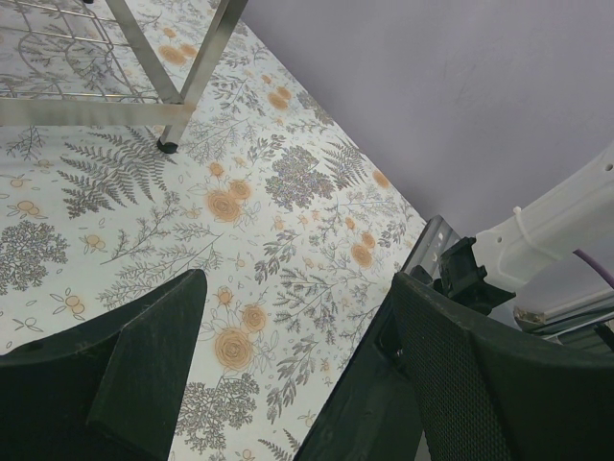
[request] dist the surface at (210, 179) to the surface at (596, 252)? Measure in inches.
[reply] They're about 25.7 inches apart.
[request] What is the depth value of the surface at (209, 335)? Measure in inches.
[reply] Roughly 14.0 inches.
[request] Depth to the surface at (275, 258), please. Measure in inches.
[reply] Looks like 17.9 inches.
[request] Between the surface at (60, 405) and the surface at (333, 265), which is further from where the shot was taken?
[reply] That would be the surface at (333, 265).
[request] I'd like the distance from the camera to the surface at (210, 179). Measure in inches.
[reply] I'd say 18.2 inches.
